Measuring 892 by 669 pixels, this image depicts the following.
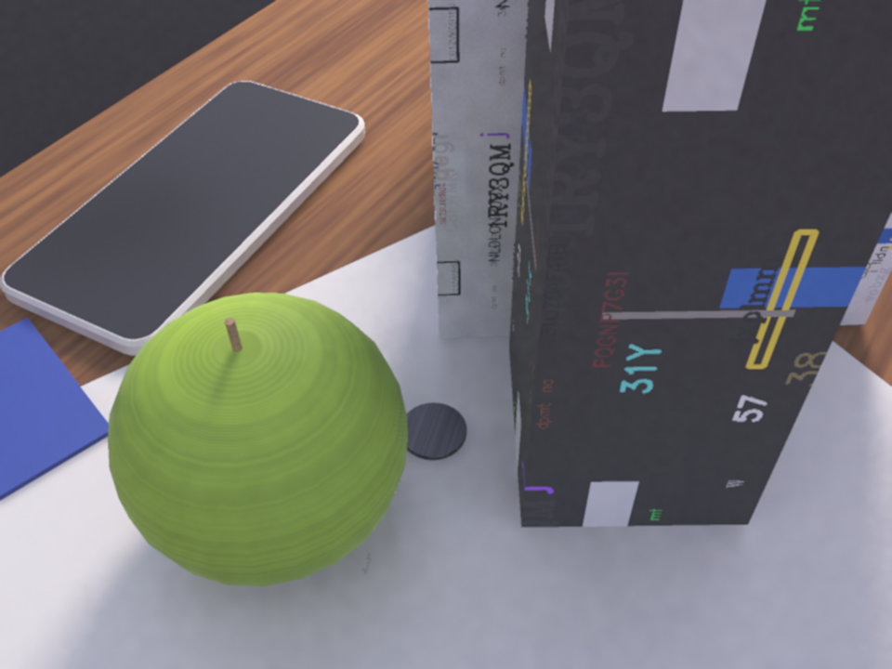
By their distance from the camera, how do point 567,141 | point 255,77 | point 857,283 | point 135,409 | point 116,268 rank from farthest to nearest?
point 255,77
point 116,268
point 135,409
point 857,283
point 567,141

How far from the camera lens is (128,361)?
0.326 metres

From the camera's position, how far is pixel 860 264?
19.5 centimetres

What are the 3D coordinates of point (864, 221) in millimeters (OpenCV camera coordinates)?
(86, -23, 186)

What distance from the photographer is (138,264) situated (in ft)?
1.138

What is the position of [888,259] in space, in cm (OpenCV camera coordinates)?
(14.9, -2.5, 30.6)

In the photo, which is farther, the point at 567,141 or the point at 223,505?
the point at 223,505

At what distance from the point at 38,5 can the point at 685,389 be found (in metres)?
0.589

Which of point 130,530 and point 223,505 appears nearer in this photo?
point 223,505

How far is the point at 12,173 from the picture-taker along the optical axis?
399mm

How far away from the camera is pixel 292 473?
219mm

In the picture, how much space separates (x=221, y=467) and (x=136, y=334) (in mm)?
124

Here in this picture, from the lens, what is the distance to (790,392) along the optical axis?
0.228 m

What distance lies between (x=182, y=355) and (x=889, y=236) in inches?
8.91

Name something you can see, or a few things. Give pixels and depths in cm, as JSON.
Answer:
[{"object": "coin", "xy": [435, 431], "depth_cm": 30.0}]

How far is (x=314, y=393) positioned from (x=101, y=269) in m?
0.160

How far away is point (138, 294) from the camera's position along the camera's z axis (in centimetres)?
33.6

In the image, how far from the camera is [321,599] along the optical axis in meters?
0.264
